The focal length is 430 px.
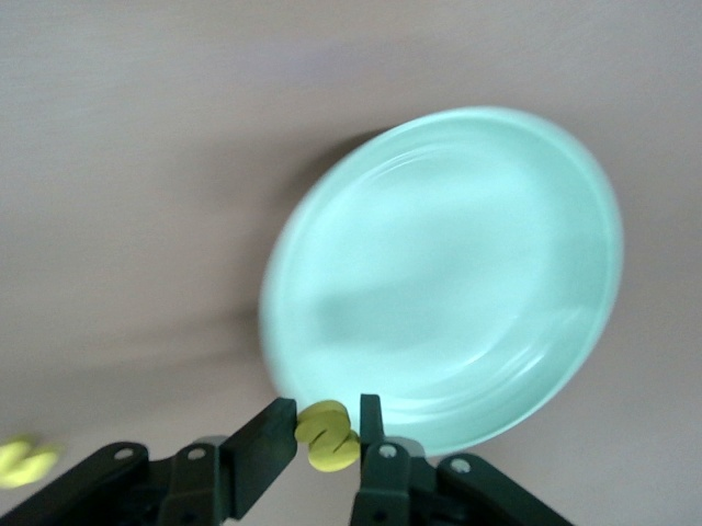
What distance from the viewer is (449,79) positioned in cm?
21.3

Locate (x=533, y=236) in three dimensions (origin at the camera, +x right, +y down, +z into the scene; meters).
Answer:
(0.104, -0.017, 0.244)

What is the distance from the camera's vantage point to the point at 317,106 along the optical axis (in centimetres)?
20.3

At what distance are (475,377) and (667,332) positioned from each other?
159mm

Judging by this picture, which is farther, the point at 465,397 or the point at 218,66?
the point at 465,397

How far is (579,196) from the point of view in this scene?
229mm

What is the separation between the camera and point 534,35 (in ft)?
0.708

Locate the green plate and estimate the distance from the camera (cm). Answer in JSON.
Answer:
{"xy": [460, 275], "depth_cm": 24.5}

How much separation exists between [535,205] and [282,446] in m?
0.182

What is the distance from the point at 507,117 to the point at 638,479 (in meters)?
0.343

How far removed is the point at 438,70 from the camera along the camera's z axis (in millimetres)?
210

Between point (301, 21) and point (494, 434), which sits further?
point (494, 434)

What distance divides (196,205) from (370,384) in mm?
140

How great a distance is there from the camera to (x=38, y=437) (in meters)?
0.225

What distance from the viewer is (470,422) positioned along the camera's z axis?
27.0cm

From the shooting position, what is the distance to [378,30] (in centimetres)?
19.8

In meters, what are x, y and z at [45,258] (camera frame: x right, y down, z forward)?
(-0.145, -0.003, 0.197)

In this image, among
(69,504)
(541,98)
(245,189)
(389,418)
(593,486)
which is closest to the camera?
(69,504)
